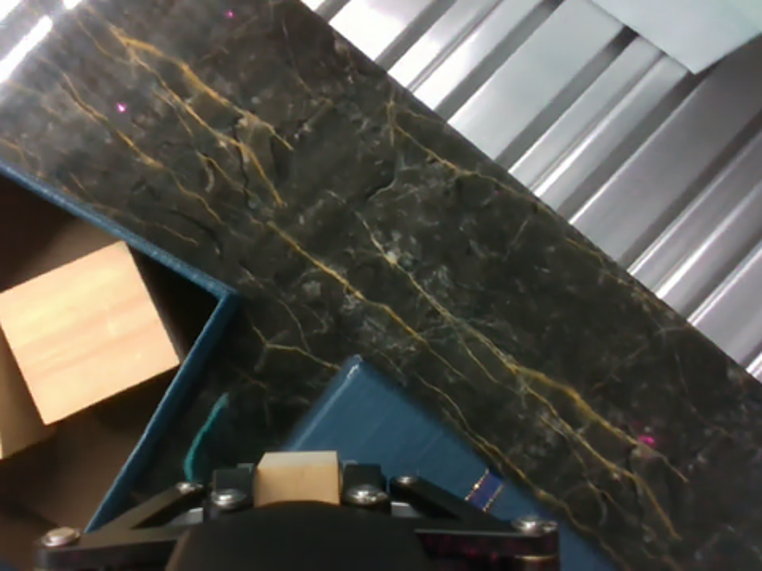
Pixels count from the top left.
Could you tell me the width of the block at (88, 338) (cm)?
5.9 cm

